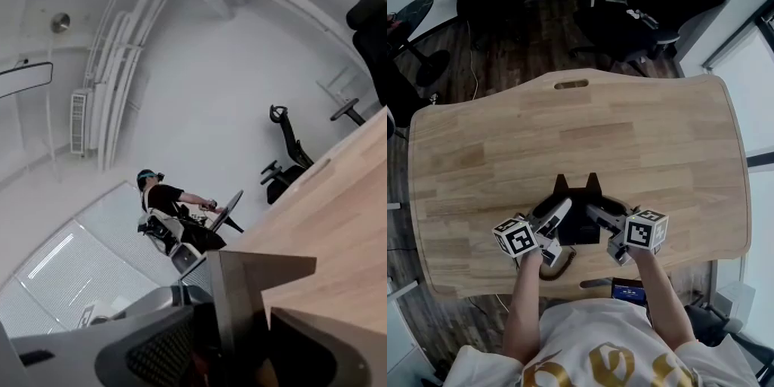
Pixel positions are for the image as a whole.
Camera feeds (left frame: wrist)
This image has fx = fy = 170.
range to point (261, 159): 6.6 feet.
point (228, 109)–point (261, 159) distance: 2.4 feet.
point (119, 135) distance from viewpoint: 10.0 feet.
